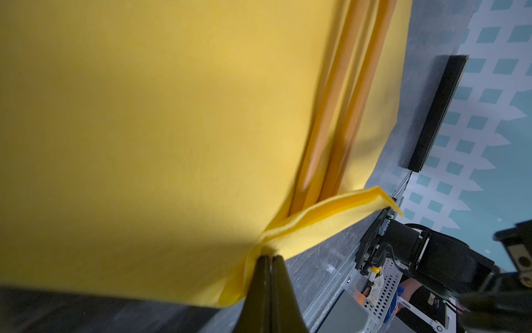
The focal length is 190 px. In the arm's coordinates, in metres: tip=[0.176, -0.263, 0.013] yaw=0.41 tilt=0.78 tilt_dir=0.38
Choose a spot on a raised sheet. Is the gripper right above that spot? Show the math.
Raised sheet: pixel (158, 130)
Where the gripper would land: (264, 264)
Gap right in the image ≈ -0.031 m
Gap up in the image ≈ 0.074 m
Image right, in the arm's axes = (cos(yaw), sin(yaw)) = (cos(0.41), sin(0.41)) = (0.917, 0.399)
Image up, in the arm's axes = (-sin(yaw), cos(yaw)) = (-0.399, 0.917)
Move = gap right × image right + gap up × image up = -0.031 × (0.917, 0.399) + 0.074 × (-0.399, 0.917) = (-0.058, 0.055) m
Target = tip + move = (0.176, -0.263) + (-0.058, 0.055) = (0.118, -0.208) m
Distance to move = √((-0.058)² + 0.055²) = 0.080 m
Lined up (within 0.02 m)? 0.080 ≥ 0.02, so no
